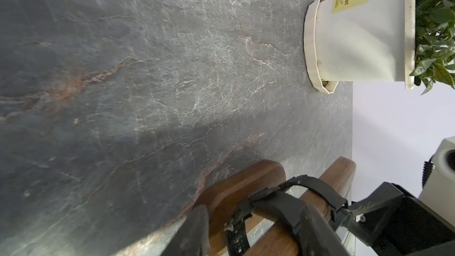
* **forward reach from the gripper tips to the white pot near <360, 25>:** 24.1 cm
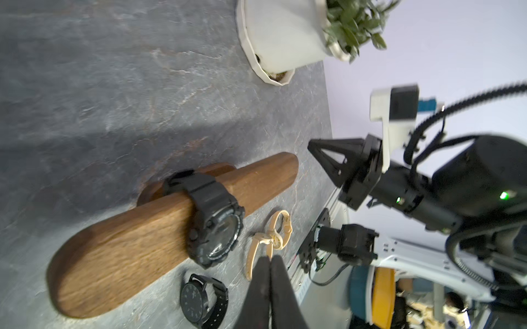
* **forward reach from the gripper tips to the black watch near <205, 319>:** 5.8 cm
